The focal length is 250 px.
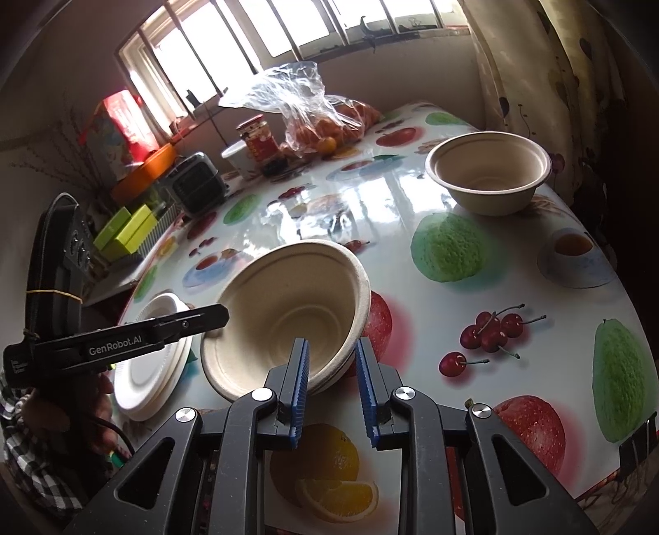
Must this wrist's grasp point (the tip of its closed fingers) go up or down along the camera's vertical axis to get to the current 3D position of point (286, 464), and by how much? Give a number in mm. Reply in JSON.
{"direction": "down", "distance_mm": 93}

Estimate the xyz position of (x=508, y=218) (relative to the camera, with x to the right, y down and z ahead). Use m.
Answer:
(0.174, -0.060, 0.196)

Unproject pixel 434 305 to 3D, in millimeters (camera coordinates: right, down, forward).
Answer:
(81, 19, 183)

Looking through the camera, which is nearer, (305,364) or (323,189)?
(305,364)

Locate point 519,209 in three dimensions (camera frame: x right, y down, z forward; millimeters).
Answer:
(173, -64, 176)

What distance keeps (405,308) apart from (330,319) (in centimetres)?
6.0

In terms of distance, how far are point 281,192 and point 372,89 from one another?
436mm

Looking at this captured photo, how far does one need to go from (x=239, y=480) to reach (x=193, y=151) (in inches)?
38.14

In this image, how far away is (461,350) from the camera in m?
0.152

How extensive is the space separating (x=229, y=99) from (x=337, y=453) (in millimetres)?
673

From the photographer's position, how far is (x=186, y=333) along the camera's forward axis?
0.501ft

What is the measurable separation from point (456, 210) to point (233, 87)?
0.787 m

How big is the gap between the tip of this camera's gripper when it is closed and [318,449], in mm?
80

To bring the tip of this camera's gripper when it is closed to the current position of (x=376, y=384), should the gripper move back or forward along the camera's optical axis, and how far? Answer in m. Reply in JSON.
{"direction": "back", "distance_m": 0.046}

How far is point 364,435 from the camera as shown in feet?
0.463

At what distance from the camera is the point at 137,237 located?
588mm

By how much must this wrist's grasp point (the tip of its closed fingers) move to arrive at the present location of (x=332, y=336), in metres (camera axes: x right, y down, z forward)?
(0.001, 0.005, 0.051)

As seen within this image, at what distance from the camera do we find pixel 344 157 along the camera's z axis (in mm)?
431

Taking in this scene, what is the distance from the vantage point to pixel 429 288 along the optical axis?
194 mm

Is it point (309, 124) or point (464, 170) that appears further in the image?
point (309, 124)

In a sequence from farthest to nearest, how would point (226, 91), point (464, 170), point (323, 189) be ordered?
point (226, 91) → point (323, 189) → point (464, 170)

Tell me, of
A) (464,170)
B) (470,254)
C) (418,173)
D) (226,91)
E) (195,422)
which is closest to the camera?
(195,422)

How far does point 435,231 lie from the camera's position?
0.230 m

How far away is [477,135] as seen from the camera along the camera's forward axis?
0.720 feet

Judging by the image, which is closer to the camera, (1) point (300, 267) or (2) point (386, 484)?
(2) point (386, 484)

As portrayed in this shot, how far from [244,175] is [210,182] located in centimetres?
9.0

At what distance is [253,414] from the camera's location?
6.7 cm
